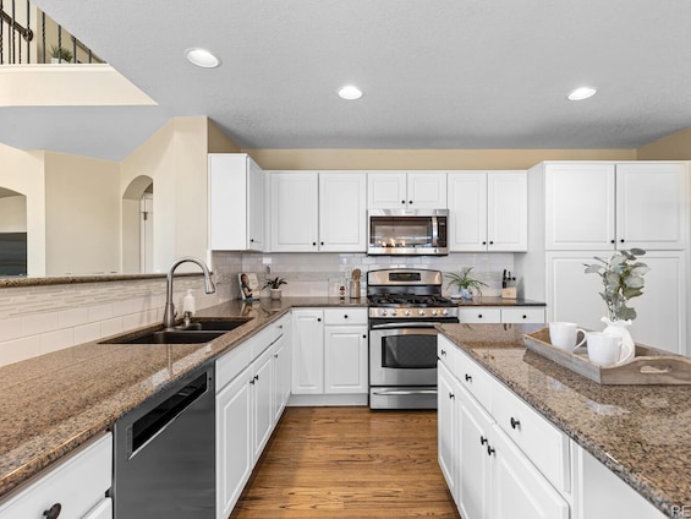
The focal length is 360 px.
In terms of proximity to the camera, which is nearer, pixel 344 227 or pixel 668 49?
pixel 668 49

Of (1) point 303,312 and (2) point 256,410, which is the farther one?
(1) point 303,312

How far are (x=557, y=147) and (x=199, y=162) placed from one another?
3501 millimetres

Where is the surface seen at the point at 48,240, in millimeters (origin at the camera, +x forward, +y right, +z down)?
(3918, -3122, -199)

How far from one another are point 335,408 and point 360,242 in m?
1.53

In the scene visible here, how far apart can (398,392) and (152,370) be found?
2.24m

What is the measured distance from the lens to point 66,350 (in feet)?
5.07

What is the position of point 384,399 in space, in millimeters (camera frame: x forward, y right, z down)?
(3081, 340, 1201)

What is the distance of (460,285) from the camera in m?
3.61

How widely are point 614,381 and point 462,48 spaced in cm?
182

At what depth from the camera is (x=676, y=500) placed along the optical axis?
1.69 feet

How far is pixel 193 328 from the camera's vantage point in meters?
2.29

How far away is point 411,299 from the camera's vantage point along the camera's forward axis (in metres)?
3.41

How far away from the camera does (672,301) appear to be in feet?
9.97

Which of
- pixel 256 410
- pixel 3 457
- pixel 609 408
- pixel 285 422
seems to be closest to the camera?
pixel 3 457

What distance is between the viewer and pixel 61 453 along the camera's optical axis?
2.40 feet

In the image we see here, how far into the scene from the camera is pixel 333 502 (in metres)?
1.93

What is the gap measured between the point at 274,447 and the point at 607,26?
10.3 feet

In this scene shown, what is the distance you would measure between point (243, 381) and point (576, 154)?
3.90 metres

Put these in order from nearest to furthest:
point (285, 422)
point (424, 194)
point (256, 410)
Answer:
1. point (256, 410)
2. point (285, 422)
3. point (424, 194)

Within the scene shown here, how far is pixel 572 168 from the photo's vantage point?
3.12 meters

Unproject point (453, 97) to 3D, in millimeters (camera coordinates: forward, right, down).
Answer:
(2588, 783, -1174)
